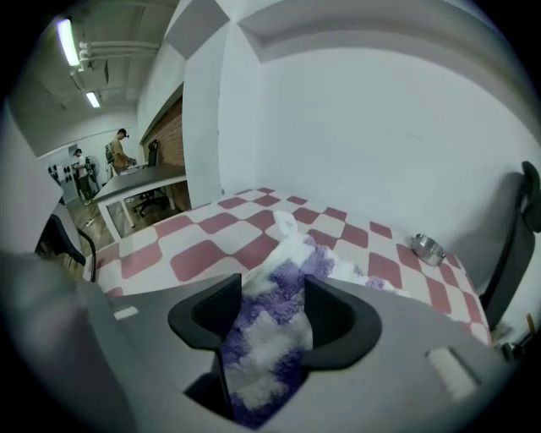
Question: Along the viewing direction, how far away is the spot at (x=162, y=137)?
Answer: 143.1cm

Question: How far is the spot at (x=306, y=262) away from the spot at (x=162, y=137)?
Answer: 250.1cm

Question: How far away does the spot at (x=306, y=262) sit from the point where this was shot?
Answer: 9.9cm

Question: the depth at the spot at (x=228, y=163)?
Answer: 46.4cm

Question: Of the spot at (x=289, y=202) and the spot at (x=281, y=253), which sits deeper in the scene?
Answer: The spot at (x=289, y=202)

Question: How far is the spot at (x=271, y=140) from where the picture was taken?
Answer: 48.1cm

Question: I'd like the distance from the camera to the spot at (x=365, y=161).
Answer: 32.2cm

